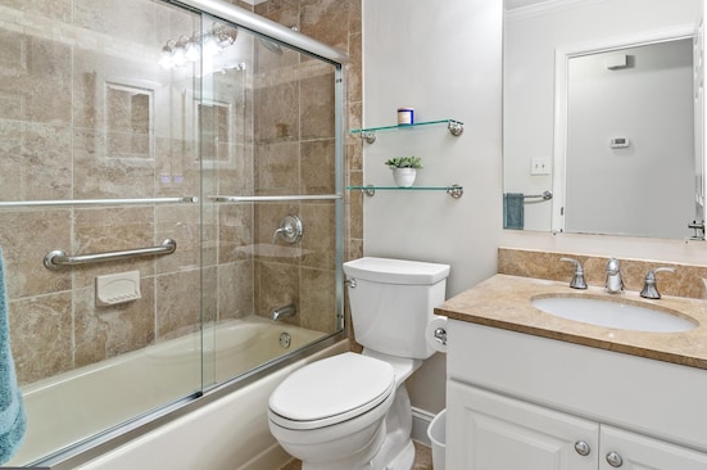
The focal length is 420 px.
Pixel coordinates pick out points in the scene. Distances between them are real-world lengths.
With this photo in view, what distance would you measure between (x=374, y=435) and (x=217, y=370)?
0.68 m

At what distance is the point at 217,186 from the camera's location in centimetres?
188

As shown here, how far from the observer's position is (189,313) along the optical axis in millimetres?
1936

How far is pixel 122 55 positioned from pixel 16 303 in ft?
3.49

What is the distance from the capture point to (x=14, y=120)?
1.58 m

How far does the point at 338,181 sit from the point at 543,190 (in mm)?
985

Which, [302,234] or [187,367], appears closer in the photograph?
[187,367]

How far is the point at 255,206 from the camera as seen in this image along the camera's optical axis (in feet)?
6.63

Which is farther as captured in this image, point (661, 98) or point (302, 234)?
point (302, 234)

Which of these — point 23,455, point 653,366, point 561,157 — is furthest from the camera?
point 561,157

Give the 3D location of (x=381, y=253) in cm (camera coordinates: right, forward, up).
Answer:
(14, 200, -9)

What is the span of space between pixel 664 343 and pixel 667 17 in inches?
40.9

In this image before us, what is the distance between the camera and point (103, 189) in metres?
1.81

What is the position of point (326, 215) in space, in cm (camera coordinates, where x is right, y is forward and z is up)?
(-13, 213, 10)

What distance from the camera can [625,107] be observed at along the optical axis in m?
1.35

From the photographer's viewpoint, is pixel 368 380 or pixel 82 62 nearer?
pixel 368 380

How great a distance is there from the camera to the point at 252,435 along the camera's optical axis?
167cm

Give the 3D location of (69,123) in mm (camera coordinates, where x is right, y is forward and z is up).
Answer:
(-1129, 1710, 445)

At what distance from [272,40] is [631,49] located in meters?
1.41

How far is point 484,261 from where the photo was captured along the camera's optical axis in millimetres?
1692

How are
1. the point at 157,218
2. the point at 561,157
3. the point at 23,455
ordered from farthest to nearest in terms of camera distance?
the point at 157,218, the point at 561,157, the point at 23,455

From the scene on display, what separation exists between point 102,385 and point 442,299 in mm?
1407

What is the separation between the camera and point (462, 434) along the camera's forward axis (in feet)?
3.99
